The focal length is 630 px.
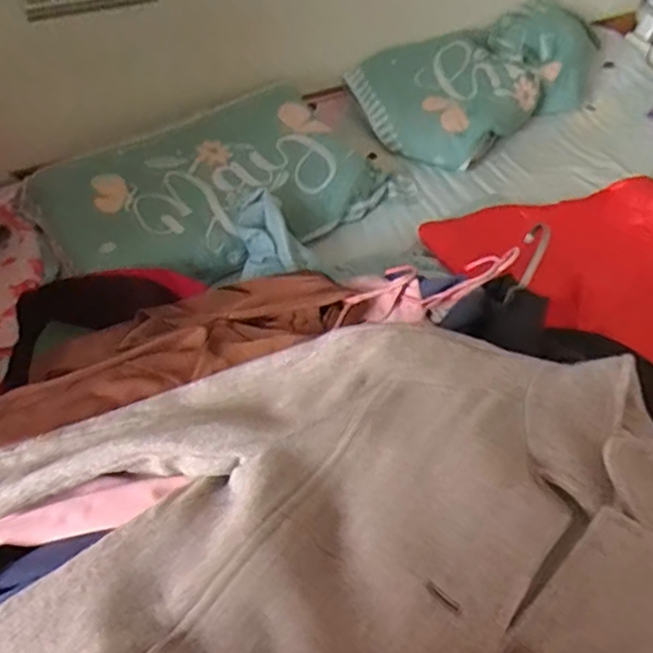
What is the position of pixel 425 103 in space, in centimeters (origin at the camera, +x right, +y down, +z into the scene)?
(20.9, -47.5, 134.8)

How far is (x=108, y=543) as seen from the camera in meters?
0.536

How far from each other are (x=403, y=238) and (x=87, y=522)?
0.792 m

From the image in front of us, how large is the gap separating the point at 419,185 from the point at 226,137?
1.344ft

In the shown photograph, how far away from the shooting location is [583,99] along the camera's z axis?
1474mm

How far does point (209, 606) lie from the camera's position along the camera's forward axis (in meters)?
0.487

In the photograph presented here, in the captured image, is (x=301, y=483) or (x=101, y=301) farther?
(x=101, y=301)

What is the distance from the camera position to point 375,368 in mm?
602

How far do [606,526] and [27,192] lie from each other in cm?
115.6

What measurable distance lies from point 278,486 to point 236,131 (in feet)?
3.098

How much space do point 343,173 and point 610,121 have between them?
660 millimetres

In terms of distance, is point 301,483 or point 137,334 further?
point 137,334

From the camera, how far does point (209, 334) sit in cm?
83.7

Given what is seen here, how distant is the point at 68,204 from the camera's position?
115.3 cm

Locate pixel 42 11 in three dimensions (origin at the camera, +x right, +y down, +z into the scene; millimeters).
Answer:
(-506, -562, 1121)

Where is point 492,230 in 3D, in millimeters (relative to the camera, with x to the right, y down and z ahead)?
(300, -174, 1148)

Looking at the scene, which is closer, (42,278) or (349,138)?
(42,278)

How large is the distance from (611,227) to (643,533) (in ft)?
2.486

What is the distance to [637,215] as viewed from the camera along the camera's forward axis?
1.148 m

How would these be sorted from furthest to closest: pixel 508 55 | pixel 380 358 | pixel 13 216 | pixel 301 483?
pixel 508 55 → pixel 13 216 → pixel 380 358 → pixel 301 483

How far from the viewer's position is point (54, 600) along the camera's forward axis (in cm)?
50.6

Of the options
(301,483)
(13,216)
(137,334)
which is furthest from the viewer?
(13,216)

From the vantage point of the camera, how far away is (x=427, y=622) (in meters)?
0.464
